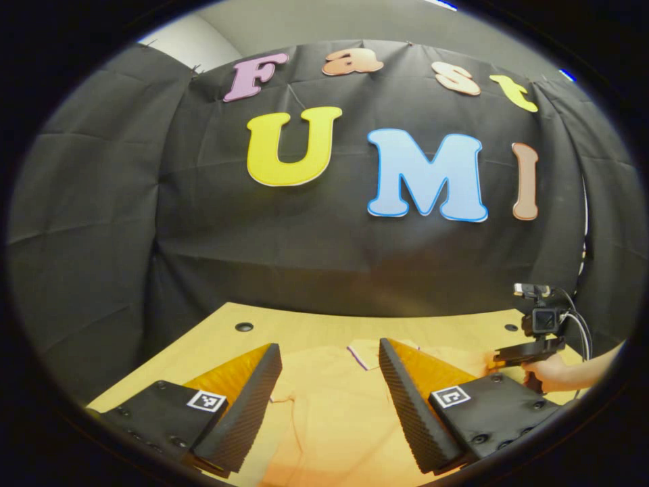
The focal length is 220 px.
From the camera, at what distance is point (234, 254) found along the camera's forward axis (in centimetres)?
69.3

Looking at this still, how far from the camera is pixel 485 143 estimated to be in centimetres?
51.6

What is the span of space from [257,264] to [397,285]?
451mm

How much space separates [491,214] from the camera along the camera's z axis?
543 mm

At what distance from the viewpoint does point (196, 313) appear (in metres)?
0.76

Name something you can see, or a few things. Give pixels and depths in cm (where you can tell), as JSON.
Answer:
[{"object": "worktop", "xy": [314, 331], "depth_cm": 56.0}, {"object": "orange shirt", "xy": [334, 419]}]

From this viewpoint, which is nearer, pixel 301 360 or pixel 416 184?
pixel 301 360

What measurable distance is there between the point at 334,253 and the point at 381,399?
463 millimetres

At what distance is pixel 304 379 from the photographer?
357 millimetres

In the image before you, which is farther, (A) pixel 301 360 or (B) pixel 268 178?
(B) pixel 268 178

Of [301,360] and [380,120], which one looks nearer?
[301,360]

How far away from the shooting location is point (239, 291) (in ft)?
2.32

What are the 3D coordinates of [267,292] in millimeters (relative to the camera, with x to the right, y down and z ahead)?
(-192, 186, 691)

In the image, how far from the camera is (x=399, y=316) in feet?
2.10

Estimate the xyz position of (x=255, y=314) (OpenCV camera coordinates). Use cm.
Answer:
(-22.3, 25.7, 64.0)

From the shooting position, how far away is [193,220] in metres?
0.71

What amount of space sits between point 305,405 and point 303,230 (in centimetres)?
52.5

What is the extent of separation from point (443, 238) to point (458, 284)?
0.610 ft
